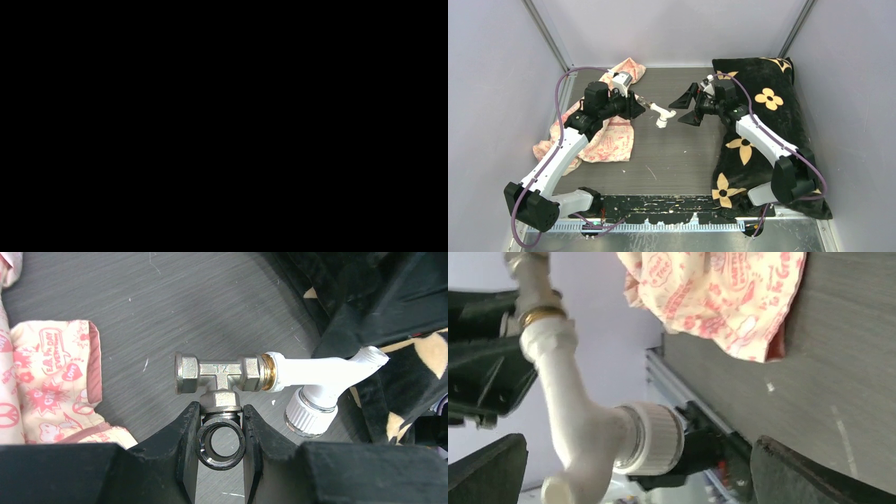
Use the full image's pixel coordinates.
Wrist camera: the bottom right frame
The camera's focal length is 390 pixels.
| the faucet at (573,408) L/R | Left |
| the faucet at (573,408) depth value | 6 inches |
